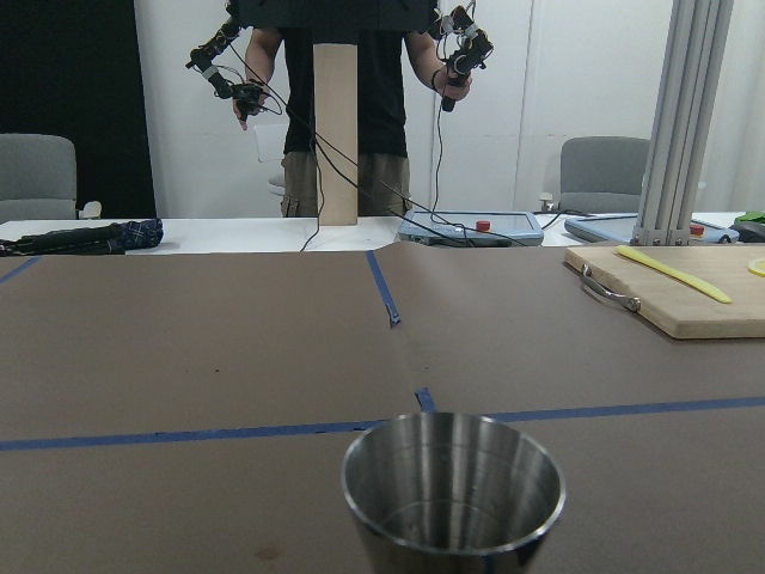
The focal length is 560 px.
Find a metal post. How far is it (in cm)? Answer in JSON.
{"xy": [686, 120], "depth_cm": 69.3}
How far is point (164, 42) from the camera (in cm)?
225.2
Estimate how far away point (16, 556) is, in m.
0.24
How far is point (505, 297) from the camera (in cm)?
56.7
